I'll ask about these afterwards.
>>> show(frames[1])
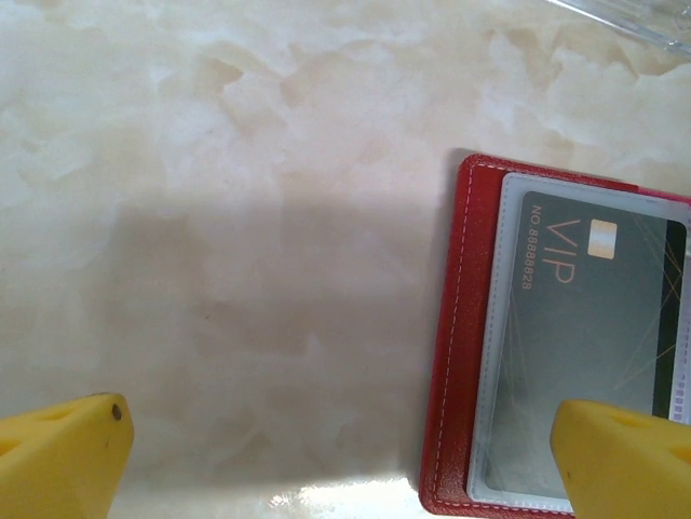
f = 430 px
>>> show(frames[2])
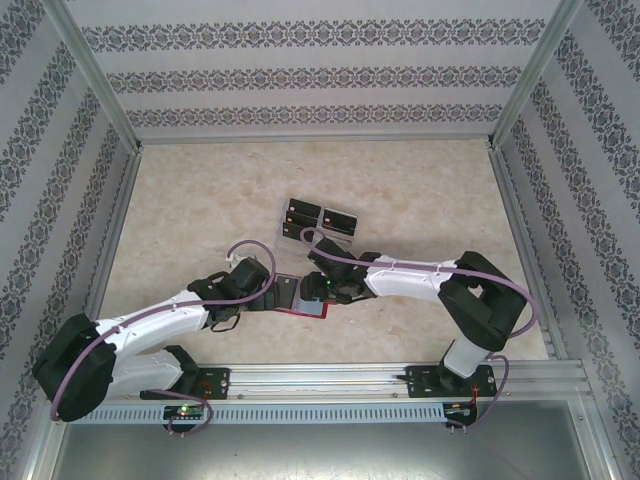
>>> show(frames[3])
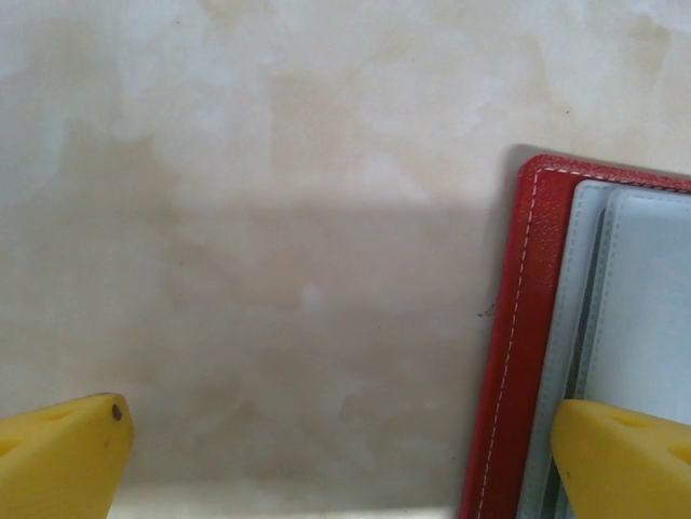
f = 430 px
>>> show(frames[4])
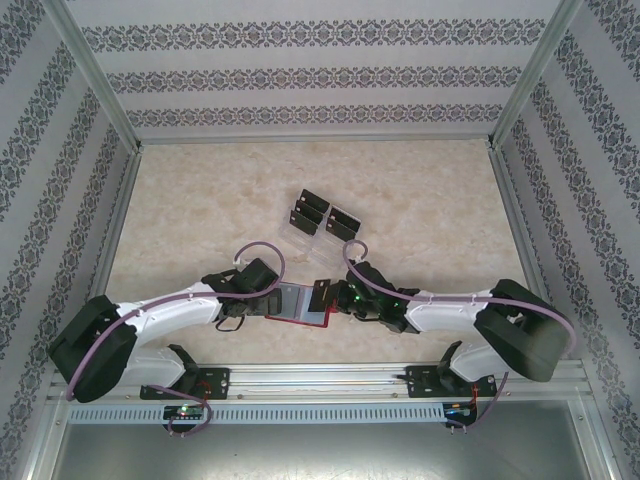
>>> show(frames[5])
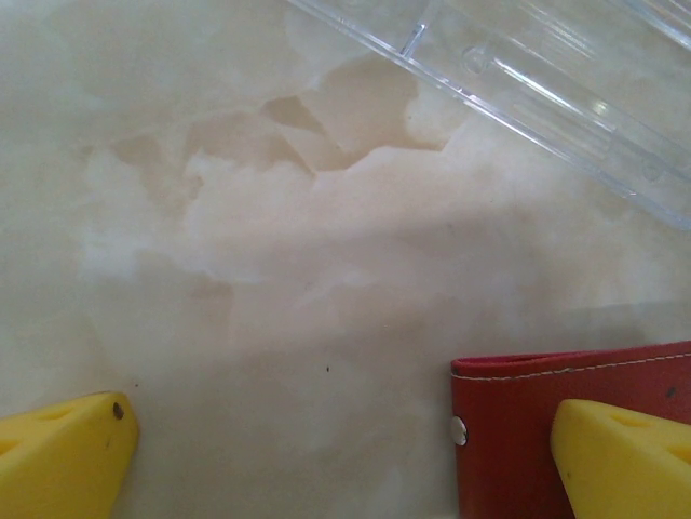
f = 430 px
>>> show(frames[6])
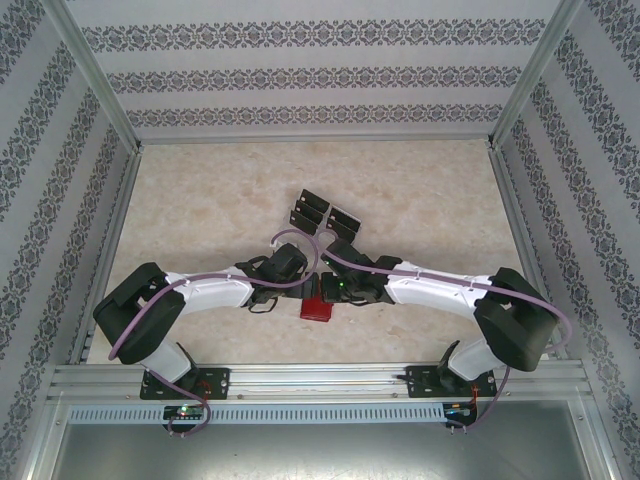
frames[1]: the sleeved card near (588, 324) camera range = 12cm
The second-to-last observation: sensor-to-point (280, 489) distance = 10cm
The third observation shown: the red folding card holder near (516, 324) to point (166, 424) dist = 9cm
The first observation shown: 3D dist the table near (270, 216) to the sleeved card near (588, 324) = 10cm
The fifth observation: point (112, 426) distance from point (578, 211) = 13cm
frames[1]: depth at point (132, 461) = 12cm
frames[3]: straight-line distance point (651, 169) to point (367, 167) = 7cm
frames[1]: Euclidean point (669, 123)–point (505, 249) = 8cm
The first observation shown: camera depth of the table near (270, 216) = 12cm
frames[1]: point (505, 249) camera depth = 12cm
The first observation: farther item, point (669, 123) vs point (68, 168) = point (669, 123)
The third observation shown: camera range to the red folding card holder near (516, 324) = 10cm
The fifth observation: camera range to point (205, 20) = 10cm
